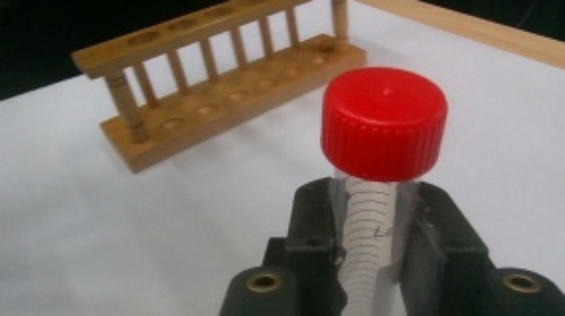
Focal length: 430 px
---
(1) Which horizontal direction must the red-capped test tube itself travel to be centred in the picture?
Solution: Left.
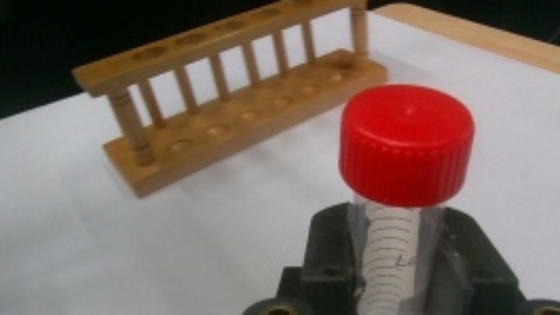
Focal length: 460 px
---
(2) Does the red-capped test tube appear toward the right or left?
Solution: Right.
